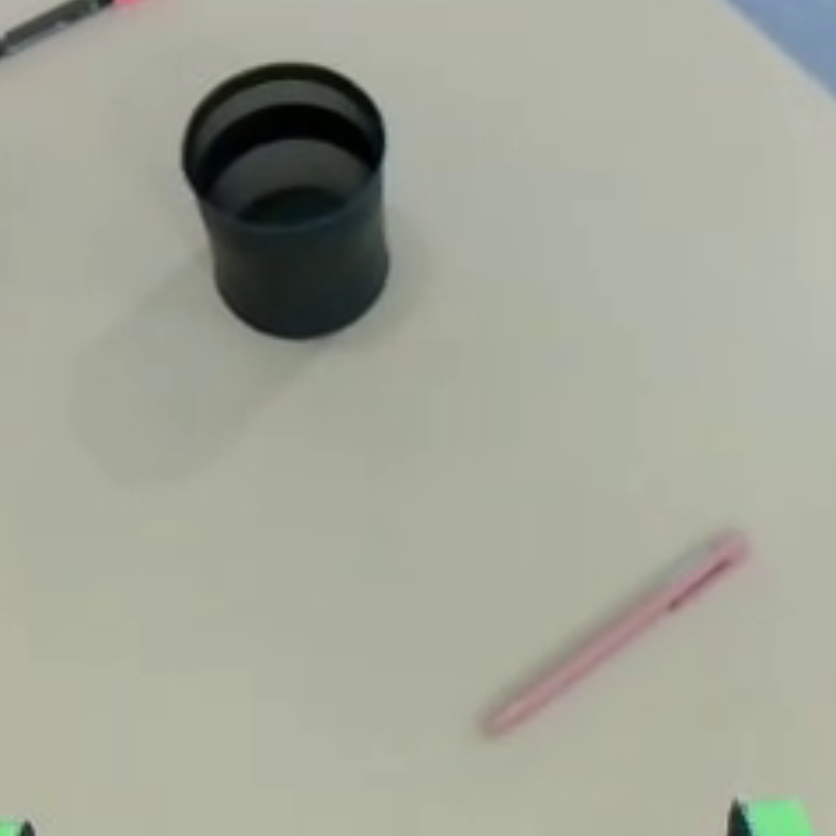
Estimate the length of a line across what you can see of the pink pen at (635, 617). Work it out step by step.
Actual size ≈ 14.1 cm
Opposite edges: (483, 731), (744, 537)
Apparent size = √((744 - 483)² + (731 - 537)²) = 325 px
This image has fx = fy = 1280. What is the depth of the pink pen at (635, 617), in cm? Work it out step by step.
Depth = focal length × actual size / apparent size = 1280 × 14.1 / 325 = 55.5 cm
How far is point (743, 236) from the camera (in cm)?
59.0
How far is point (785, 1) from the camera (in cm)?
179.9
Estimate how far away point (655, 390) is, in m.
0.565
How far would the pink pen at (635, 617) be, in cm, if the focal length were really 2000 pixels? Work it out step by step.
Depth = focal length × actual size / apparent size = 2000 × 14.1 / 325 = 86.8 cm
